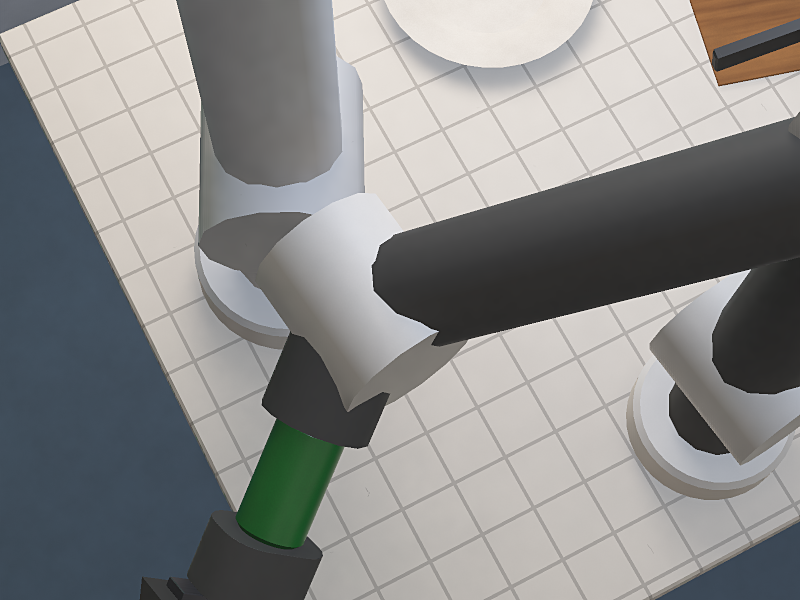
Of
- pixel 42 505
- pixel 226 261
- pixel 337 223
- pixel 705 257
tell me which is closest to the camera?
pixel 705 257

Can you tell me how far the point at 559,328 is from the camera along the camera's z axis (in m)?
1.09

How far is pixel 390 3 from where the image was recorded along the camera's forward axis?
1.16 meters

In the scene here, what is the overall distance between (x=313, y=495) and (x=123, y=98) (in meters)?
0.41

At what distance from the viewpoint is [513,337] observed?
1.09 meters

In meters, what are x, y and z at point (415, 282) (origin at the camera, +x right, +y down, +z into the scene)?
(0.008, -0.009, 0.801)

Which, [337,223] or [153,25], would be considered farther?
[153,25]

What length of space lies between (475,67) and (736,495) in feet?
1.18

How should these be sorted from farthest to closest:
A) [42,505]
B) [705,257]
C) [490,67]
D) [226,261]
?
1. [42,505]
2. [490,67]
3. [226,261]
4. [705,257]

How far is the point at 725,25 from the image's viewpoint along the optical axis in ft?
3.85

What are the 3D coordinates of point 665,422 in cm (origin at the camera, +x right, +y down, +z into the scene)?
(17.2, 7.9, 103.3)

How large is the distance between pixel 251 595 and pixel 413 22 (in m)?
0.48

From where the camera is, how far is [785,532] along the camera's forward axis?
166.5cm

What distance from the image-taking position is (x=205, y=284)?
105.8 cm

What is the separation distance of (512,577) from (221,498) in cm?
68.1

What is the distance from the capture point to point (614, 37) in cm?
117.2

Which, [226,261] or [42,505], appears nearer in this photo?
[226,261]

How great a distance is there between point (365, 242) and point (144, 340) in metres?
0.93

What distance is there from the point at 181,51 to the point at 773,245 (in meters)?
0.57

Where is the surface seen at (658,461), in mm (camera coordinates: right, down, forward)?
(166, 104, 1027)

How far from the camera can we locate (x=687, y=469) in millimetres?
1022

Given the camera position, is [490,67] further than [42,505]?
No

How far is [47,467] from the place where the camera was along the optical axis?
1.67 metres
